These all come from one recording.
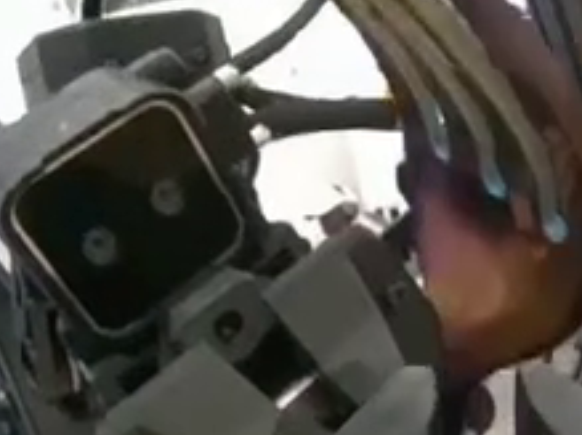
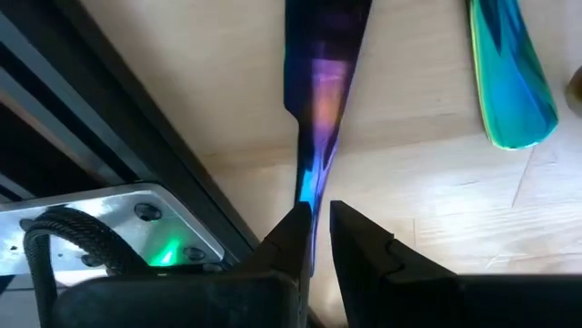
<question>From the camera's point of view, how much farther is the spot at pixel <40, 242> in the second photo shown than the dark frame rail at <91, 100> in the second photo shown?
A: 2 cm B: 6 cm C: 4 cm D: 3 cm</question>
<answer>C</answer>
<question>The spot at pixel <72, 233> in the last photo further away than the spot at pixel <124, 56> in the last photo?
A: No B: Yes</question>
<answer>B</answer>
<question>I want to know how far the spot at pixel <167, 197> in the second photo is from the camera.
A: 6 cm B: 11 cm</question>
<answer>B</answer>
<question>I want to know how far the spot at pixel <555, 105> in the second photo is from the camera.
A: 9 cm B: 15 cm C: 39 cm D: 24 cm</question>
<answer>A</answer>
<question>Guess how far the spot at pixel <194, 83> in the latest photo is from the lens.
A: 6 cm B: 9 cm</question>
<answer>B</answer>
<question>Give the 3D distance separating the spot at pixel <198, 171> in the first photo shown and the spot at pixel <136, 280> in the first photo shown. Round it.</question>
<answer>3 cm</answer>
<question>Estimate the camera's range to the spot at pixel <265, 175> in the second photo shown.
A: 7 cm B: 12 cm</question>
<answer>B</answer>
